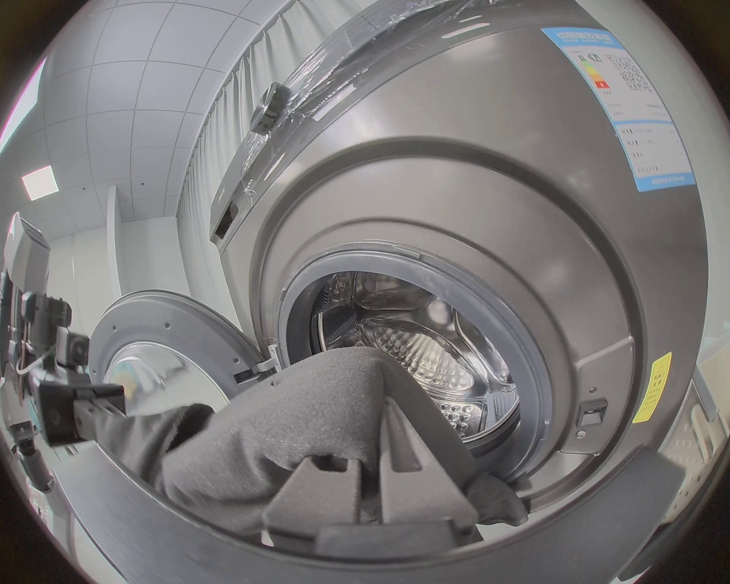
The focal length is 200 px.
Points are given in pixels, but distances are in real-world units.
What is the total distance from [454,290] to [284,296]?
0.188 m

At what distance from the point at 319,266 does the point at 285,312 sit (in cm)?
9.6

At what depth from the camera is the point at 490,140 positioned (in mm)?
78

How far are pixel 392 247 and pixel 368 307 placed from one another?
1.391 ft

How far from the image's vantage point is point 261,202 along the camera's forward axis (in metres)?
0.202

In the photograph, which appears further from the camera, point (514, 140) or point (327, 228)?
point (327, 228)

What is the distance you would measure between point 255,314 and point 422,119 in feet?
1.091

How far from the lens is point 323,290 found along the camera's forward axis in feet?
0.873

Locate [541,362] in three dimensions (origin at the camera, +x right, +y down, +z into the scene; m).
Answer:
(0.110, 0.045, 0.094)

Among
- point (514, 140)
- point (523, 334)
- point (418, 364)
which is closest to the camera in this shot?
point (514, 140)

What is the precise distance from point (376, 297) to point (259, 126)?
17.68 inches

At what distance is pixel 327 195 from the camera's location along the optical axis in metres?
0.156

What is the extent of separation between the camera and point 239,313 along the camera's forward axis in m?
0.343

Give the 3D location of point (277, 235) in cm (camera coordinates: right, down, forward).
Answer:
(-10.2, -6.5, 21.2)

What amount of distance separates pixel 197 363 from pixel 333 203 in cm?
32.1

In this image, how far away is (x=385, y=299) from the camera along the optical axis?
1.690 feet

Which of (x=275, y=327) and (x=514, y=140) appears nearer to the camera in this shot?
(x=514, y=140)

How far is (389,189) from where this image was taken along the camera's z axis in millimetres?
125

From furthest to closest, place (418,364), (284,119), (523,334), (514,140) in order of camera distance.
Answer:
(418,364) > (284,119) > (523,334) > (514,140)

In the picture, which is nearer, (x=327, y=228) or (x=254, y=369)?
(x=327, y=228)

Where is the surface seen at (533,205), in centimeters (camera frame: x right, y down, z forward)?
(8.7, -4.5, 7.9)

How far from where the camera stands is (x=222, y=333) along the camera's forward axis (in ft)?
0.866

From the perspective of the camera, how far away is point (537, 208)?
0.256 feet
